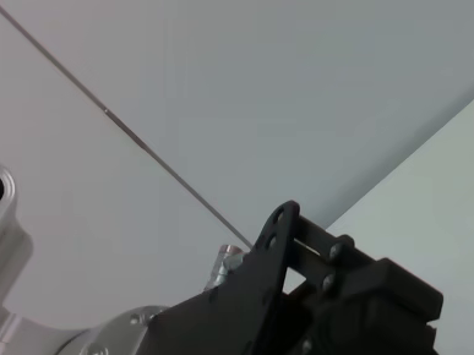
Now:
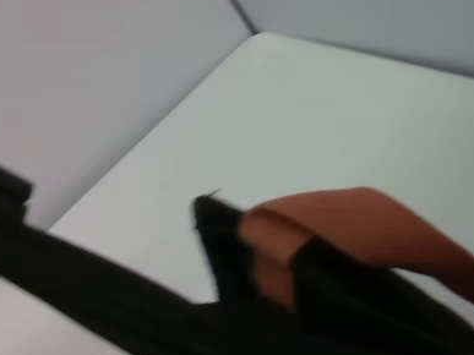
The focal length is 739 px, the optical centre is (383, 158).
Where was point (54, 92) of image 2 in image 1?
[384, 57]
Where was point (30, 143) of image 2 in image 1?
[357, 106]
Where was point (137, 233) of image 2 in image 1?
[455, 211]
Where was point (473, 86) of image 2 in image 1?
out of view
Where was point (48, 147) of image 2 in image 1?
[373, 111]
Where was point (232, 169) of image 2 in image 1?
out of view
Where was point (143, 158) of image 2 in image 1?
[462, 130]
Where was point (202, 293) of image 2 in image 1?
out of view
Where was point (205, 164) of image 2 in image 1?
out of view
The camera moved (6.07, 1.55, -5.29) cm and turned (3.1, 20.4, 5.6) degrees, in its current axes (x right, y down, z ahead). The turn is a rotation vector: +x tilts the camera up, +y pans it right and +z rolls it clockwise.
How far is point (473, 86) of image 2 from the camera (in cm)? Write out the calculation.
In image 1: out of view, so can't triangulate
Estimated depth: about 58.5 cm
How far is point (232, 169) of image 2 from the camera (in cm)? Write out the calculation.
In image 1: out of view, so can't triangulate
Estimated depth: about 64.4 cm
